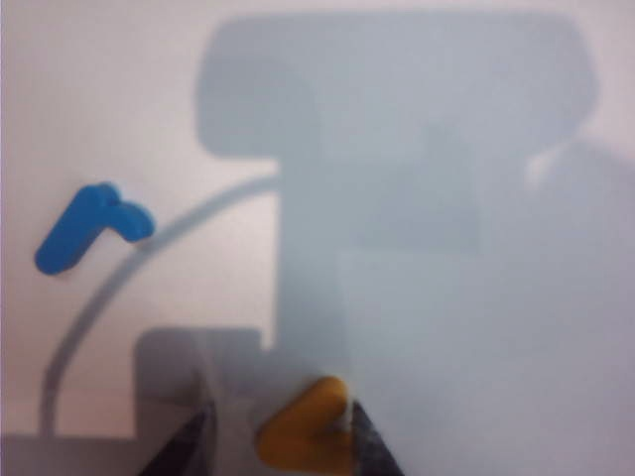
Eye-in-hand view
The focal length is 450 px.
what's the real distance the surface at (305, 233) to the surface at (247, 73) 3.5 cm.
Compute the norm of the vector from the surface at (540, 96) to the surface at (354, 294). 5.5 cm.
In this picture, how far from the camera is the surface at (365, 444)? 8.2 cm.
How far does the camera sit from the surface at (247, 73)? 9.3 cm.
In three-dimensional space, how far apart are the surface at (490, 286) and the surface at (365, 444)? 4.2 cm.
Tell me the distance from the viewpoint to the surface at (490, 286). 9.8 cm.
